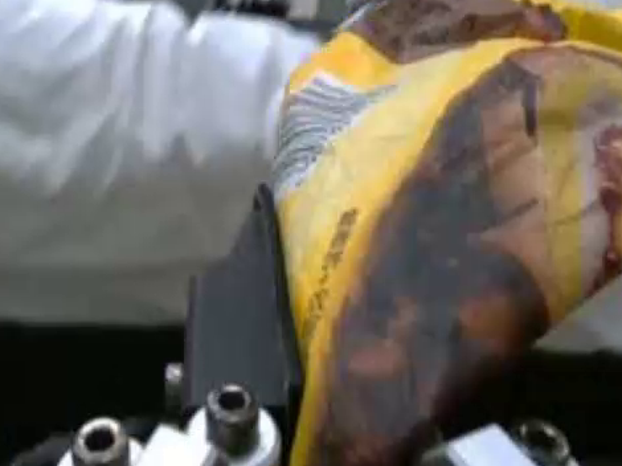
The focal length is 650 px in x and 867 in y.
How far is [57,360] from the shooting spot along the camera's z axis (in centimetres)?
55.9

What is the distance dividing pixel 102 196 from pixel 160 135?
0.061m

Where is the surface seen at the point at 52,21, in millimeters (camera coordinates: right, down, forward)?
(-210, -128, 501)

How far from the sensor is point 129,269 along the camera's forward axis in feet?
1.733

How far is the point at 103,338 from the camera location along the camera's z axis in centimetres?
57.0

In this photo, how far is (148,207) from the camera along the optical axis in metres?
0.520

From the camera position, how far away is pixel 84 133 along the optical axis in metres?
0.491

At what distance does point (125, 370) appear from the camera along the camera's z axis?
0.590 metres

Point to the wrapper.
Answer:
[491,225]

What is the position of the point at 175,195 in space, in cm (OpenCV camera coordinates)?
(-11.4, -2.4, 52.8)

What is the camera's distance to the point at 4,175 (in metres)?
0.463

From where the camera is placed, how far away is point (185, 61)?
0.549 metres
